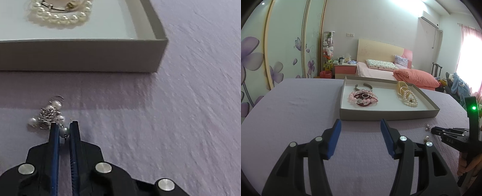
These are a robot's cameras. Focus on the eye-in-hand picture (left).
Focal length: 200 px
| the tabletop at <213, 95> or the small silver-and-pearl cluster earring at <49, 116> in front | small silver-and-pearl cluster earring |
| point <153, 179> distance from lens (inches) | 5 |
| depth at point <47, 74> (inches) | 6 |
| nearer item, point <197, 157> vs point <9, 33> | point <197, 157> |
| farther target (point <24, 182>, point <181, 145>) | point <181, 145> |
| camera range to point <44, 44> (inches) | 5 |
